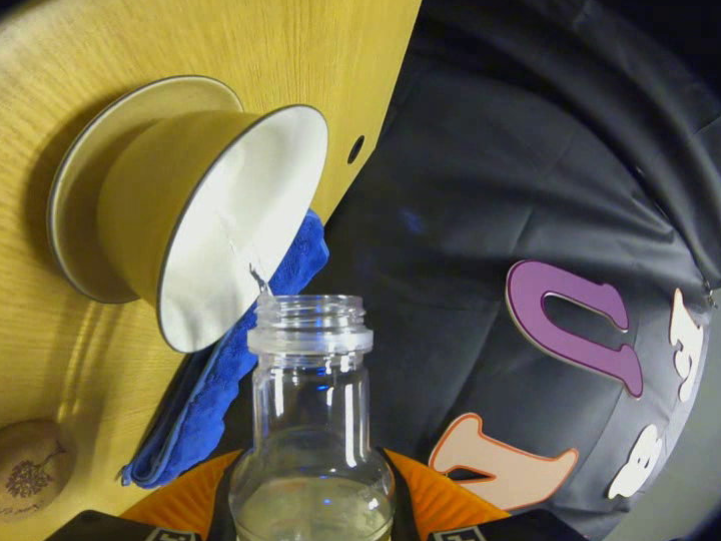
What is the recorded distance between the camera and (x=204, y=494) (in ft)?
0.243

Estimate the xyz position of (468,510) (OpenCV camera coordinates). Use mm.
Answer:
(39, 85, 72)

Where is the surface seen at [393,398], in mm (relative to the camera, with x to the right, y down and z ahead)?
(56, 224, 461)

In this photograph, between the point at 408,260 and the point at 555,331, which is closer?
the point at 555,331

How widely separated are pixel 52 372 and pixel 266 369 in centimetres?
12.9

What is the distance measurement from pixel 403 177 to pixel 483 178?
0.494 ft

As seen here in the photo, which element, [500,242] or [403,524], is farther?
[500,242]

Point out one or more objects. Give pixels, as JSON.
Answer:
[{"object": "cup", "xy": [197, 217]}]

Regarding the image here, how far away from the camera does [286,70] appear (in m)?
0.185

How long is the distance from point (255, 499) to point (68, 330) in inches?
5.06

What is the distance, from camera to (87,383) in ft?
0.425

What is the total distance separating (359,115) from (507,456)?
0.646m

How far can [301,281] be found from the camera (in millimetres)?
395

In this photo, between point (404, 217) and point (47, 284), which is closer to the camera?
point (47, 284)

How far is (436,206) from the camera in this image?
570 mm

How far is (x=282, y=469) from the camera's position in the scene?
0.083 metres

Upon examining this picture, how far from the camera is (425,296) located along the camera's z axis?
533 mm

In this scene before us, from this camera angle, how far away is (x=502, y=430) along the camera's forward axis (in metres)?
0.441
